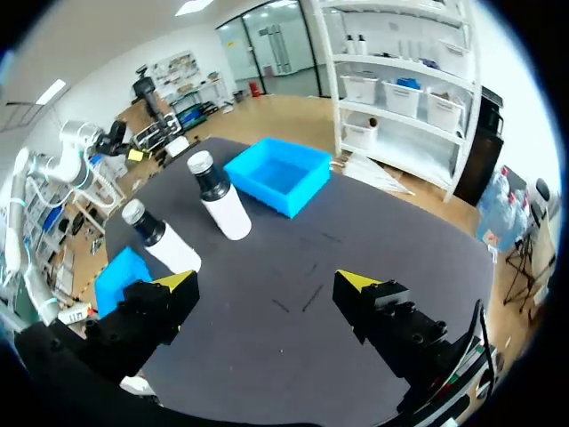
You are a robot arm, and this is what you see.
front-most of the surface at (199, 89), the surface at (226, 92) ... The surface at (199, 89).
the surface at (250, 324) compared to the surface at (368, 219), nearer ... The surface at (250, 324).
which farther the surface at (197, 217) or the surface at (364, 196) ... The surface at (197, 217).
